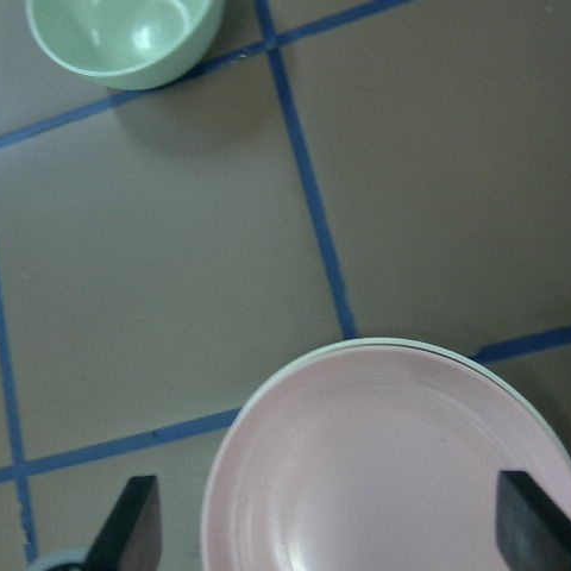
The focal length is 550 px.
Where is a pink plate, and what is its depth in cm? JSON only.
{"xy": [362, 460], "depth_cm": 32.4}
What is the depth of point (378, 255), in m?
0.35
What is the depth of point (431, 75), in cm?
35.9
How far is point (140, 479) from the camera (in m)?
0.14
